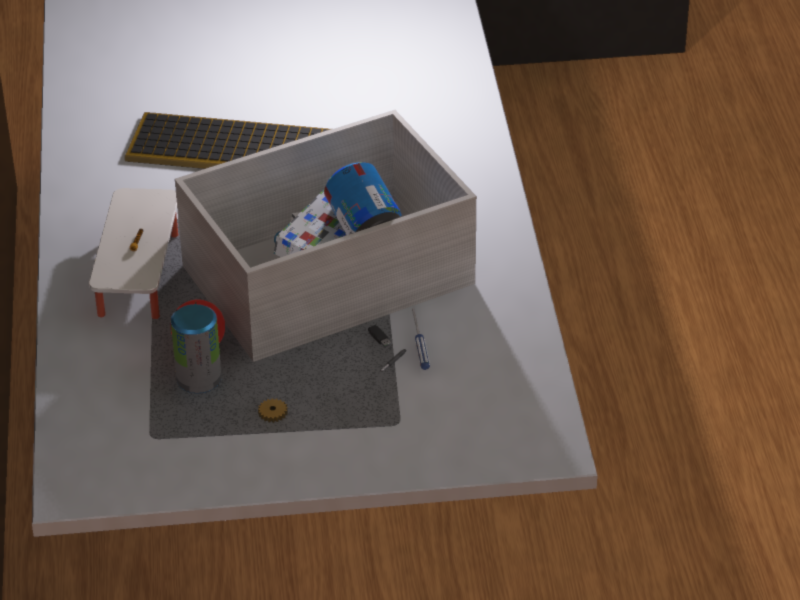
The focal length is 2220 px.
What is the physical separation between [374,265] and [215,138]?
53.7 cm

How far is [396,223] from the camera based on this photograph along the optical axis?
327.5cm

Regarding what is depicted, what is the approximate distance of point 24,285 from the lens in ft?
14.398

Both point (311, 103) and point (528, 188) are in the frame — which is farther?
point (528, 188)

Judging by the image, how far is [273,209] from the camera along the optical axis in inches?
137.22

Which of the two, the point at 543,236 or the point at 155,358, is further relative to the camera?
the point at 543,236

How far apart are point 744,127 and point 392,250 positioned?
1683 millimetres

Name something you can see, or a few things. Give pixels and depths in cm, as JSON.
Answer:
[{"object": "screwdriver", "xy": [421, 346], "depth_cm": 330.0}, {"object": "jar", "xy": [360, 198], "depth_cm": 328.9}]

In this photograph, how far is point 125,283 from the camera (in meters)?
3.327

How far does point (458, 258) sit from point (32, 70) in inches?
74.46

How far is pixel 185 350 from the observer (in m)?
3.188

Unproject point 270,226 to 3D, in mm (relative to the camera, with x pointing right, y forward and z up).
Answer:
(-205, 3503, 116)

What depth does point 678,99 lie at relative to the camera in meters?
4.862

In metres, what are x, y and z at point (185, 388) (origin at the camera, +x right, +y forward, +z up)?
(-0.314, 3.239, -0.129)

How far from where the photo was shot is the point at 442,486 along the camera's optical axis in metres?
3.092

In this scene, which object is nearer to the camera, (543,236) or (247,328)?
(247,328)

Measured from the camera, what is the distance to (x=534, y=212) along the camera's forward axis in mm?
4554

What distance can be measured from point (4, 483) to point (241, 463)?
36.64 inches
